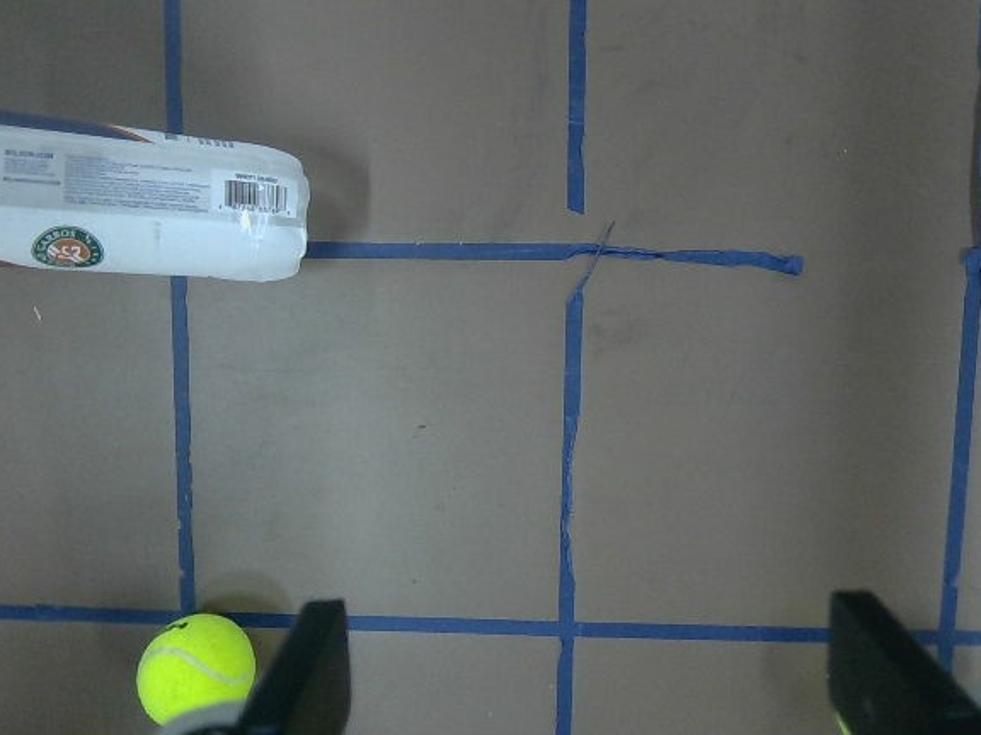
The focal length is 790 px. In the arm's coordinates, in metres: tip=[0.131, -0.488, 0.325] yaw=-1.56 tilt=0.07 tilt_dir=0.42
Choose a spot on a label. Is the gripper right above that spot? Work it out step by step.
Label: pixel (65, 245)
Where the gripper would land: (565, 404)
Gap right in the image: about -0.252 m
Gap up in the image: about 0.098 m
Image right, in the arm's axes = (cos(yaw), sin(yaw)) = (cos(-1.56), sin(-1.56)) = (0.011, -1.000)
Image up, in the arm's axes = (-sin(yaw), cos(yaw)) = (1.000, 0.011)
Move = gap right * image right + gap up * image up = -0.252 * (0.011, -1.000) + 0.098 * (1.000, 0.011) = (0.095, 0.253) m
Goal = tip + move = (0.131, -0.488) + (0.095, 0.253) = (0.226, -0.235) m
Length of the move = sqrt(0.095^2 + 0.253^2) = 0.270 m
Lined up (within 0.02 m)? 0.270 >= 0.02, so no
